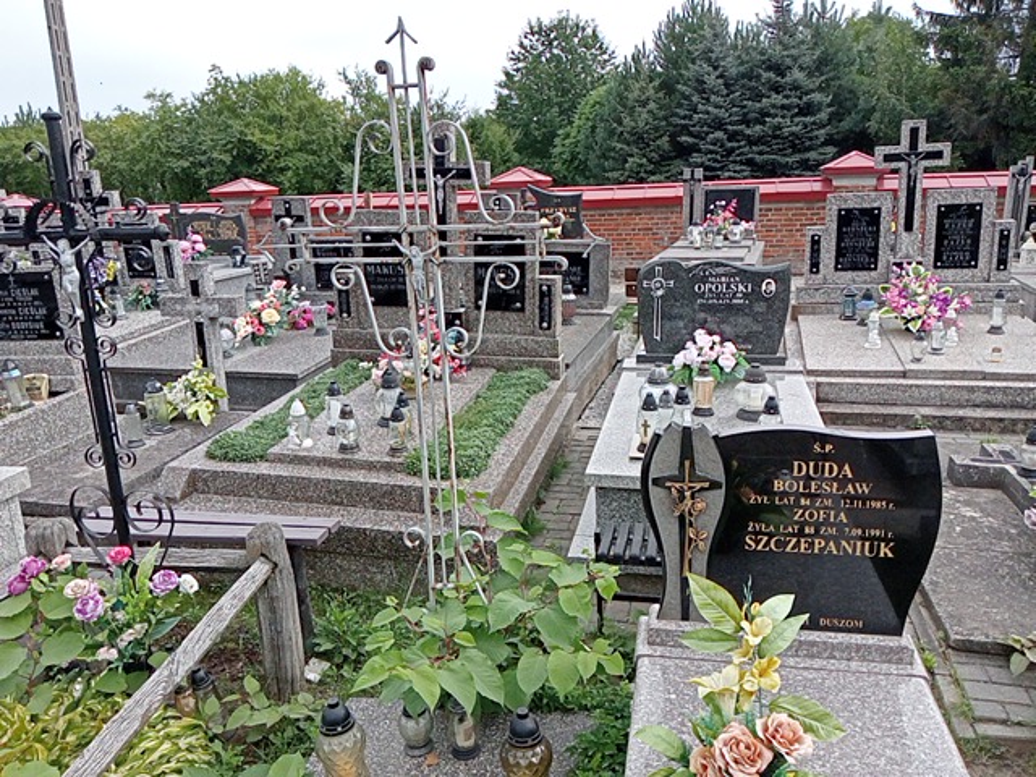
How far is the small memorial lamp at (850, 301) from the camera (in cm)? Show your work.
Opposite edges: (850, 286), (847, 320)
Physical size ≈ 29.4 cm
Size in the image = √((850 - 847)² + (320 - 286)²) = 34 px
Focal length ≈ 840 px
Depth = focal length · physical size / size in the image = 840 · 29.4 / 34 = 726.4 cm
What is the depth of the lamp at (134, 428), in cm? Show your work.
Opposite edges: (128, 403), (135, 448)
Physical size ≈ 26.8 cm
Size in the image = √((135 - 128)² + (448 - 403)²) = 46 px
Depth = focal length · physical size / size in the image = 840 · 26.8 / 46 = 489.4 cm
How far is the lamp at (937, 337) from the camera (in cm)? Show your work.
Opposite edges: (937, 320), (937, 354)
Physical size ≈ 22.5 cm
Size in the image = 354 - 320 = 34 px
Depth = focal length · physical size / size in the image = 840 · 22.5 / 34 = 555.9 cm
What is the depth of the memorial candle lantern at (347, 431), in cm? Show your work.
Opposite edges: (345, 403), (348, 454)
Physical size ≈ 24.6 cm
Size in the image = √((348 - 345)² + (454 - 403)²) = 51 px
Depth = focal length · physical size / size in the image = 840 · 24.6 / 51 = 405.2 cm
